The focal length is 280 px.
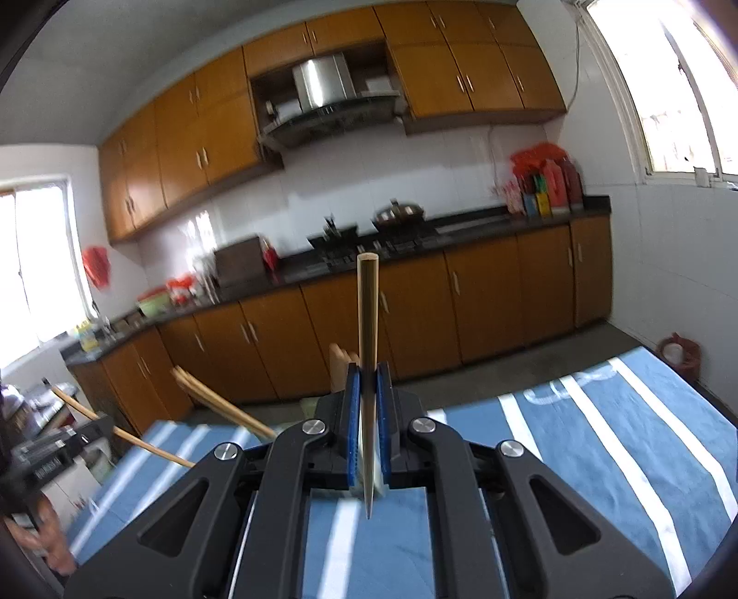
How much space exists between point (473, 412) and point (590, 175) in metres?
1.864

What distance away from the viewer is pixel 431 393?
1.487m

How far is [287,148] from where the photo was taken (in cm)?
173.7

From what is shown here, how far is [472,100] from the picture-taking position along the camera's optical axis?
1327mm

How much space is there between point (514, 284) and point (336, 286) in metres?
0.974

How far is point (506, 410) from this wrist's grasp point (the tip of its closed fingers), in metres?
0.410

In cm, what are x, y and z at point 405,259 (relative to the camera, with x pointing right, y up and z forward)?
(18.4, 20.0, 142.1)

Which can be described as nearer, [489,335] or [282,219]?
[489,335]

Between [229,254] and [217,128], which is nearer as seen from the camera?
[217,128]

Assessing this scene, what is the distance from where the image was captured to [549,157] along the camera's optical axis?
57.69 inches

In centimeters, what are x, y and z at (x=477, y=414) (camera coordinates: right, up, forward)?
(18.7, -20.0, 44.1)

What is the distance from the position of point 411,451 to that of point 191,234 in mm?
2513

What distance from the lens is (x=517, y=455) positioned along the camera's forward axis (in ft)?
0.200

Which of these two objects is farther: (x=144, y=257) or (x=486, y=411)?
(x=144, y=257)

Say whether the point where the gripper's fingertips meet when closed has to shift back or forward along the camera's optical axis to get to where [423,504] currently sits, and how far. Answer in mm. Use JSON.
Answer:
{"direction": "forward", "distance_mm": 171}

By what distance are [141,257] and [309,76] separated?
219.1 centimetres

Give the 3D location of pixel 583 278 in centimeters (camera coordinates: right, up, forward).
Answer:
(131.0, 12.8, 138.2)

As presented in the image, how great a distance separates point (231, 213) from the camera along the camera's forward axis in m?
1.950

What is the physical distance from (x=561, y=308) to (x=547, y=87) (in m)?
1.509

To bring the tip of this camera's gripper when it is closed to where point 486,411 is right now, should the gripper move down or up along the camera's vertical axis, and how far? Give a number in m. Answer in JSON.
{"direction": "down", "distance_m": 0.160}

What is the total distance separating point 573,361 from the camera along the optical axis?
130.1 centimetres

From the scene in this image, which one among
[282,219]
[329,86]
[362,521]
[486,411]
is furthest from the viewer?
[282,219]

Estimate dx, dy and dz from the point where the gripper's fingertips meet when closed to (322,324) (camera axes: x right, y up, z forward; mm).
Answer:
(-256, -98, 1404)

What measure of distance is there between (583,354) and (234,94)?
8.901 feet

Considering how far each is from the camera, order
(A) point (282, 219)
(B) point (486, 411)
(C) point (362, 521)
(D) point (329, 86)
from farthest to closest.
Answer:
(A) point (282, 219) > (D) point (329, 86) > (B) point (486, 411) > (C) point (362, 521)

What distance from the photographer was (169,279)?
6.954 ft

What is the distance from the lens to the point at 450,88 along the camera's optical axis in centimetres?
131.3
